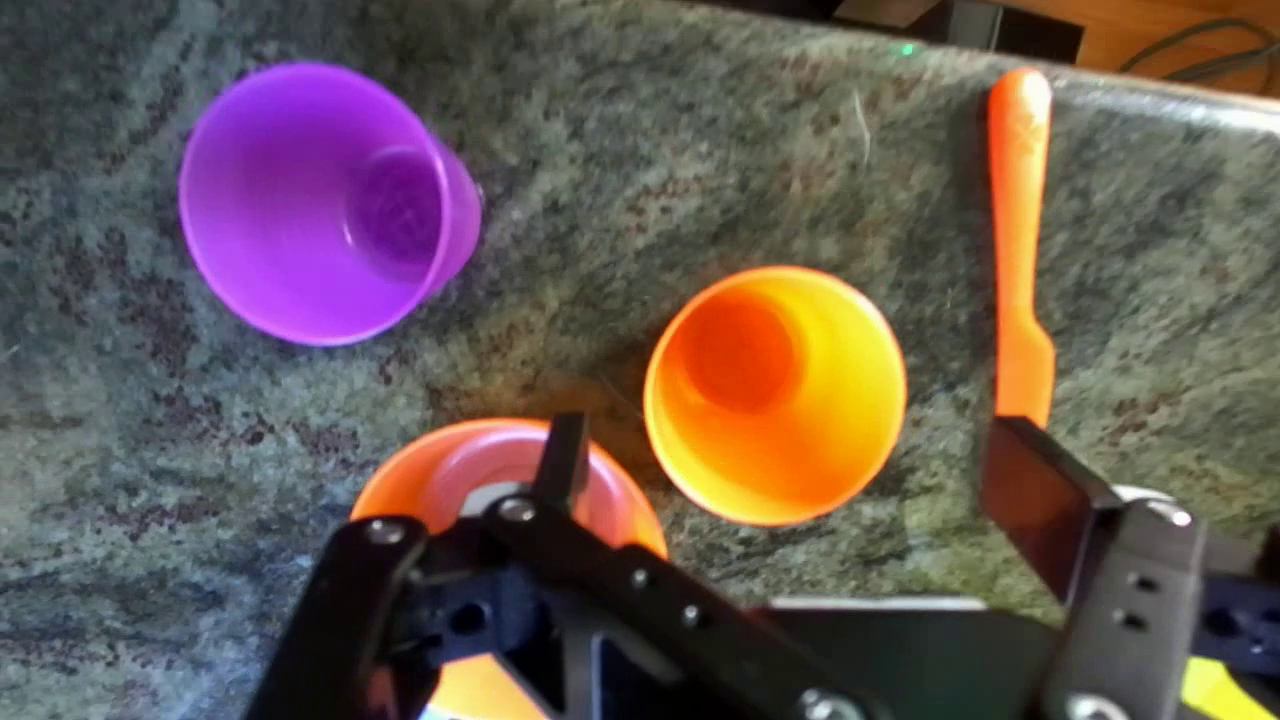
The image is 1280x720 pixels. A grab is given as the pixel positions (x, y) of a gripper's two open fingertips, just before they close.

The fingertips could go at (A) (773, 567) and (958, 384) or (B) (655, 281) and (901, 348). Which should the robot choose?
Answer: B

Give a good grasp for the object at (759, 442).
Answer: [[632, 438], [820, 247]]

